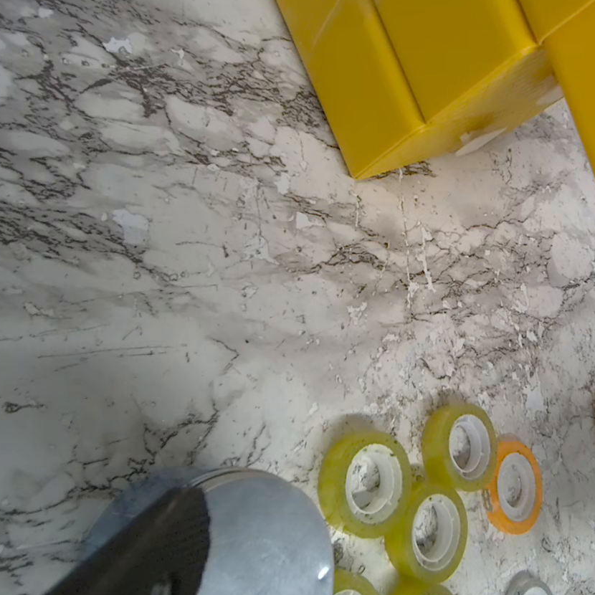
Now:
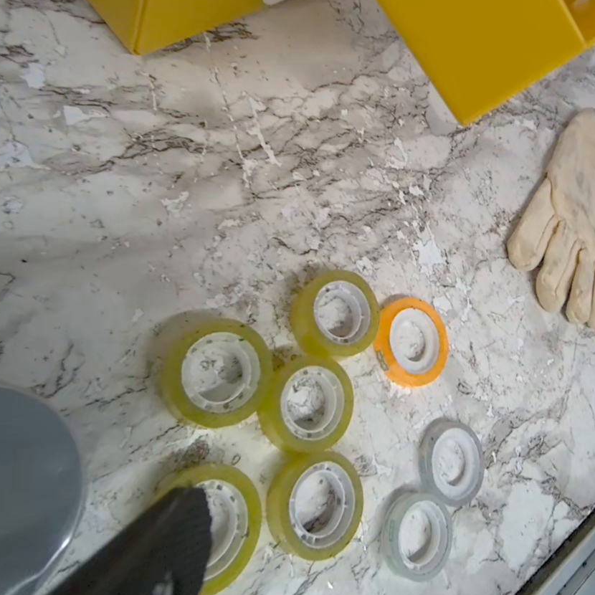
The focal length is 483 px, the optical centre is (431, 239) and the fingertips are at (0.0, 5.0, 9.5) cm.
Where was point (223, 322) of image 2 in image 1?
[380, 434]
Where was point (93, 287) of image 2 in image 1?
[288, 376]
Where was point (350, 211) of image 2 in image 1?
[479, 345]
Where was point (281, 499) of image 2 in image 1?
out of view
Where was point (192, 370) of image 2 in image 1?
[349, 474]
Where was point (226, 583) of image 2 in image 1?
out of view
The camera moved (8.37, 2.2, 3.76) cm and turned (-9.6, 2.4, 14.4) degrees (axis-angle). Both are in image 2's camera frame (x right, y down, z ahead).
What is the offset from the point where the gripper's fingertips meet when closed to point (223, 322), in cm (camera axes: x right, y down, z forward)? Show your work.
In image 1: (380, 434)
Lens distortion: small
Corrected for the turn = (380, 434) rotated by (9.6, -2.4, -14.4) degrees = (401, 355)
Shift in x = 401 - 223 = 178 px
Pixels from centre = 401 - 431 = -30 px
Depth = (focal length × move right - pixels from centre × move ahead) / shift = (483 × 8.37 - (-30) × 3.76) / 178 = (4042.71 - (-112.8)) / 178 = 4155.51 / 178 = 23.3 cm
Right of the camera ≈ -10.1 cm
Down from the camera ≈ 3.8 cm
Offset = (right, down, depth) - fingertips = (-10.1, 3.8, 23.3) - (0.0, 5.0, 9.5) = (-10.1, -1.2, 13.8) cm
Between the fingers? no
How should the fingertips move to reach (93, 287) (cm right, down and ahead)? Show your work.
In image 1: (288, 376)
Lens distortion: small
Corrected for the turn = (288, 376) rotated by (9.6, -2.4, -14.4) degrees = (300, 326)
Shift in x = 300 - 93 = 207 px
Pixels from centre = 300 - 431 = -131 px
Depth = (focal length × move right - pixels from centre × move ahead) / shift = (483 × 8.37 - (-131) × 3.76) / 207 = (4042.71 - (-492.56)) / 207 = 4535.27 / 207 = 21.9 cm
Right of the camera ≈ -15.4 cm
Down from the camera ≈ 2.0 cm
Offset = (right, down, depth) - fingertips = (-15.4, 2.0, 21.9) - (0.0, 5.0, 9.5) = (-15.4, -3.0, 12.4) cm
Between the fingers? no
